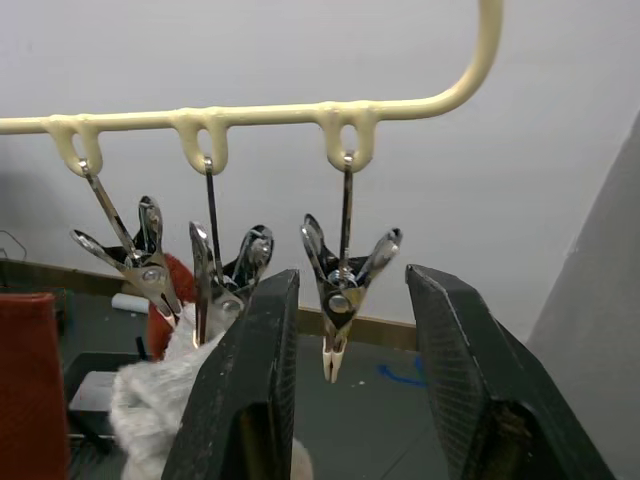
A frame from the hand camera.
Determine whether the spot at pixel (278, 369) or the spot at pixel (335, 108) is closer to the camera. Of the spot at pixel (335, 108) and the spot at pixel (278, 369), the one nearer the lens is the spot at pixel (278, 369).
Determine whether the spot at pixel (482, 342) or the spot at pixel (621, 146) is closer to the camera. Of the spot at pixel (621, 146) and the spot at pixel (482, 342), the one nearer the lens is the spot at pixel (482, 342).
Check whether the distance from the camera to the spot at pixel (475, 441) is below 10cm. yes
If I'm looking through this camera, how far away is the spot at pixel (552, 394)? The z-distance from the camera to the spot at pixel (552, 394) is 6.2cm.
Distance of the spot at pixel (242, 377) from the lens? The depth of the spot at pixel (242, 377) is 6.4cm.
